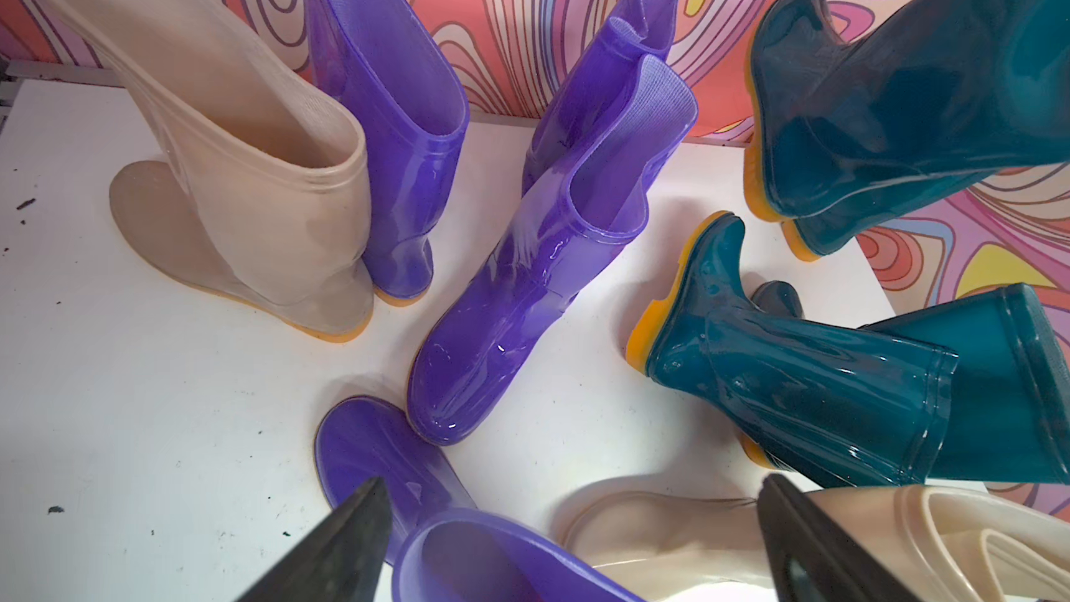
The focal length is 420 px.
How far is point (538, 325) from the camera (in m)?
0.408
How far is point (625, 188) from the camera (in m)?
0.266
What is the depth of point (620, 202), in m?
0.265
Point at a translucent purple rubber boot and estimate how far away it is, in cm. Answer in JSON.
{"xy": [569, 216], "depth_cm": 23.4}
